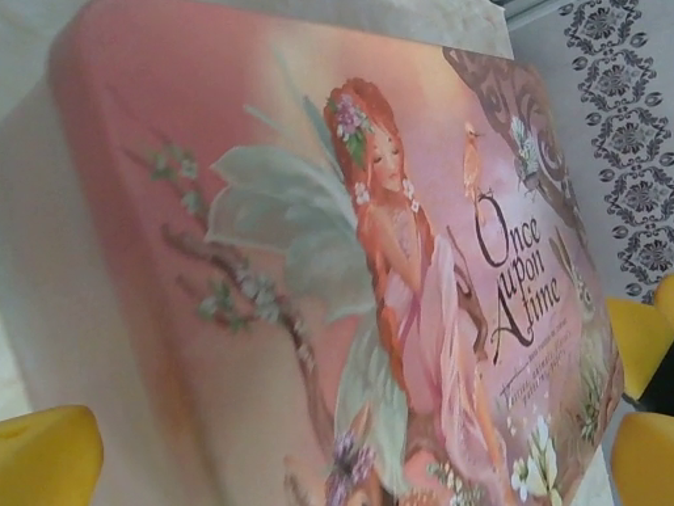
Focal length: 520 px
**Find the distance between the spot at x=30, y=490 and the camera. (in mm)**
78 mm.

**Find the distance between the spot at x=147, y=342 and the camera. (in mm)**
92 mm.

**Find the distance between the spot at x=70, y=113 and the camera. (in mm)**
92 mm.

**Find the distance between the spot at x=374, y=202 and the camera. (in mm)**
135 mm.

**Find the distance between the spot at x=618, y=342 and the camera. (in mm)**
291 mm.

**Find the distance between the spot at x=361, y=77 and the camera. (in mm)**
140 mm.

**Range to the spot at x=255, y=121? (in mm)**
108 mm.

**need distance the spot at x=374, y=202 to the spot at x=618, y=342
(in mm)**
227 mm.

